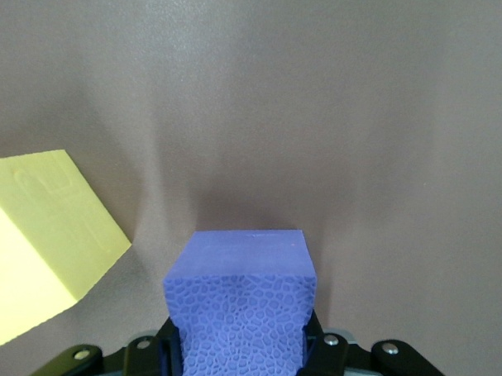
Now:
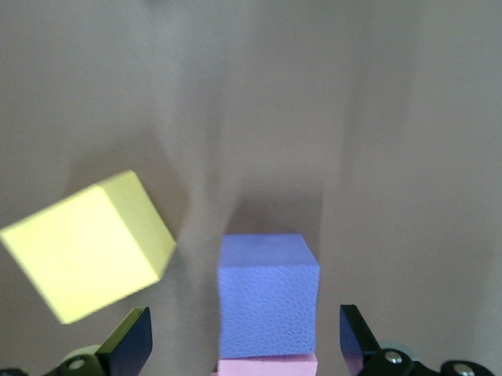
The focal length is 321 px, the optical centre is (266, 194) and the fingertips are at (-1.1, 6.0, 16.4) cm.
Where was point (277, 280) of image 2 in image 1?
[250, 295]
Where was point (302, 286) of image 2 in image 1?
[287, 305]
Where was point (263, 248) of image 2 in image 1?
[241, 248]
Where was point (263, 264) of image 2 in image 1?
[231, 271]
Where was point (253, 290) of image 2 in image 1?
[216, 310]
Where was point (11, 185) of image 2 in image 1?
out of view
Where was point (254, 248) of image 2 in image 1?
[229, 248]
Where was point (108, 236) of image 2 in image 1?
out of view
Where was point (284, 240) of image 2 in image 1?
[275, 238]
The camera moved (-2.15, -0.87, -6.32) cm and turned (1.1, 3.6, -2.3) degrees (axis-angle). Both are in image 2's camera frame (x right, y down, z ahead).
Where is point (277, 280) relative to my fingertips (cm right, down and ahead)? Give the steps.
Same point in image 1: (250, 295)
Lens distortion: small
Without the rotation = (250, 295) rotated by (-1.1, -3.6, 2.3) degrees = (225, 301)
Parallax in x = 225 - 277 = -52 px
Pixels from centre = 225 - 266 = -41 px
Depth = (focal length · move right - pixels from centre · move ahead) / parallax = (321 · (-2.15) - (-41) · (-6.32)) / (-52) = (-690.15 - 259.12) / (-52) = -949.27 / (-52) = 18.3 cm
Right of the camera = (x - centre x) · depth / focal length = (277 - 266) · 18.3 / 321 = 0.6 cm
Down from the camera = (y - centre y) · depth / focal length = (280 - 194) · 18.3 / 321 = 4.9 cm
Offset = (right, down, depth) - fingertips = (0.6, 4.9, 18.3) - (-1.1, 6.0, 16.4) = (1.7, -1.1, 1.9) cm
Would the fingertips close on that exact spot? no
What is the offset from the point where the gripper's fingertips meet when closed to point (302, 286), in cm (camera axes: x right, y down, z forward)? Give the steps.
Same point in image 1: (287, 305)
Lens distortion: small
Without the rotation = (287, 305) rotated by (-1.1, -3.6, 2.3) degrees = (262, 312)
Parallax in x = 262 - 302 = -40 px
Pixels from centre = 262 - 266 = -4 px
Depth = (focal length · move right - pixels from centre · move ahead) / parallax = (321 · (-2.15) - (-4) · (-6.32)) / (-40) = (-690.15 - 25.28) / (-40) = -715.43 / (-40) = 17.9 cm
Right of the camera = (x - centre x) · depth / focal length = (302 - 266) · 17.9 / 321 = 2.0 cm
Down from the camera = (y - centre y) · depth / focal length = (286 - 194) · 17.9 / 321 = 5.1 cm
Offset = (right, down, depth) - fingertips = (2.0, 5.1, 17.9) - (-1.1, 6.0, 16.4) = (3.1, -0.9, 1.5) cm
Would the fingertips close on that exact spot? no
